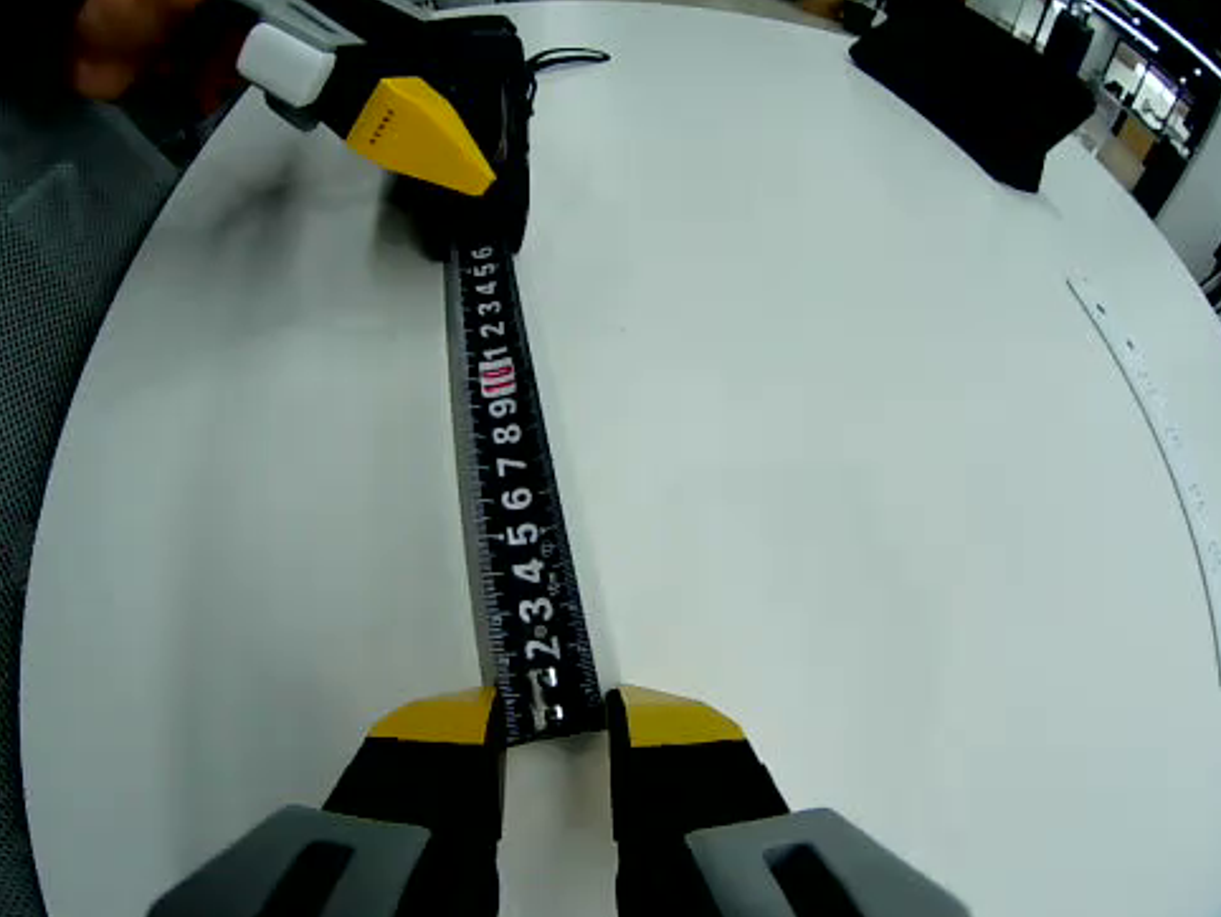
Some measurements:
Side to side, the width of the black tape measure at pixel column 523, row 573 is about 2.4 cm.
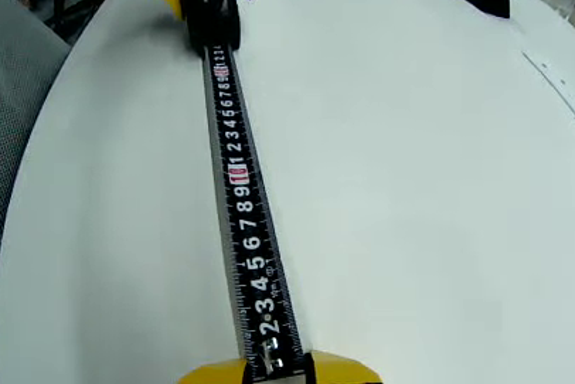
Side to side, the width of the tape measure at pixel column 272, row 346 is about 2.4 cm.
